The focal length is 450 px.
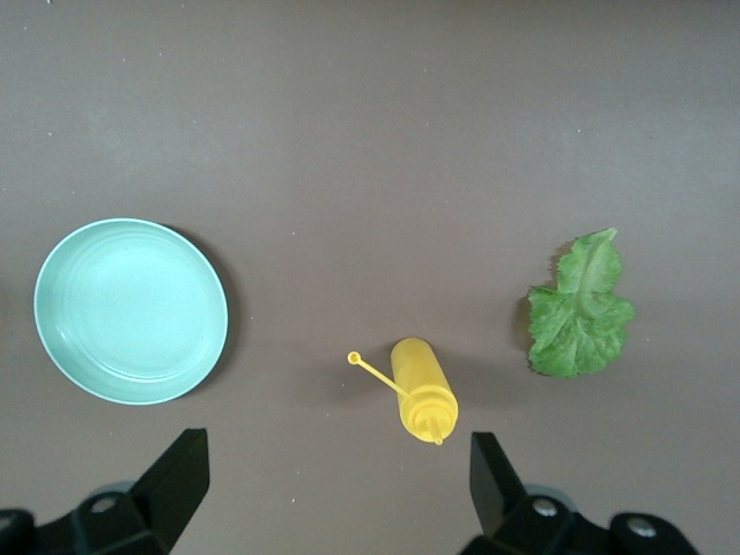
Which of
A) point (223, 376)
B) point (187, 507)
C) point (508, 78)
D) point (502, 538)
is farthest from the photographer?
point (223, 376)

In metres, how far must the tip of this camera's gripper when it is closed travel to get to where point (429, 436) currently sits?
0.21

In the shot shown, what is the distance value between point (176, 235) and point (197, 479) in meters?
0.35

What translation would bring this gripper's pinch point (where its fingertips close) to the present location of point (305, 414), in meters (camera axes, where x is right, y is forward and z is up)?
(-0.065, 0.343, -0.094)

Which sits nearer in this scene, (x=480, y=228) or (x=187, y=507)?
(x=187, y=507)

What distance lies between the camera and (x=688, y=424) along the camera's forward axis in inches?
20.38

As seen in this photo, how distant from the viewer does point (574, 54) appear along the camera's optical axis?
448 mm

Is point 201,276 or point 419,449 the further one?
point 419,449

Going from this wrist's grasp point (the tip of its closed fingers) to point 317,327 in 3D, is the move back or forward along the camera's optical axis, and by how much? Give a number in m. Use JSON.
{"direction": "forward", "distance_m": 0.327}

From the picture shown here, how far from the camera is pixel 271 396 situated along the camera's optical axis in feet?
1.65

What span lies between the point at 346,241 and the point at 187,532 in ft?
1.30

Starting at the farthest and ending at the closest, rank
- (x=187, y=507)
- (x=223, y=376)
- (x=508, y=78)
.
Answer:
(x=223, y=376), (x=508, y=78), (x=187, y=507)

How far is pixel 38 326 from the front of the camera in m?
0.46

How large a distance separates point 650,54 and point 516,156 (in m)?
0.17

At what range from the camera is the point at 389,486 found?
524 mm

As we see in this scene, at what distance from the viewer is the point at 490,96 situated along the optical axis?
45.4 cm

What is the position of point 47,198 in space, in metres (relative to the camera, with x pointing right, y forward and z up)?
(-0.341, 0.465, 0.085)

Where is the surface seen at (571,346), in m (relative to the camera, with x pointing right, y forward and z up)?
(0.215, 0.481, -0.072)

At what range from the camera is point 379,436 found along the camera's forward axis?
51.3cm

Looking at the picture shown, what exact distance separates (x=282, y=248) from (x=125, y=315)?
18.6cm

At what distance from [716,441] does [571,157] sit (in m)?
0.38

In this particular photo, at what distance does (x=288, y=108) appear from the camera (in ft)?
1.49

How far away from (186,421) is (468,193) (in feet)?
1.32

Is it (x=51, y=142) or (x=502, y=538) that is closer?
(x=502, y=538)

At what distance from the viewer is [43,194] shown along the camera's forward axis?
1.522ft

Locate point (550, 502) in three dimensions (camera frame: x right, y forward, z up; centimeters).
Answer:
(4.2, 10.6, -5.3)

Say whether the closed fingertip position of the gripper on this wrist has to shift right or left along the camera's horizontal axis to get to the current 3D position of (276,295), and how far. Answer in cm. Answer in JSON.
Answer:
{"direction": "left", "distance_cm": 9.3}
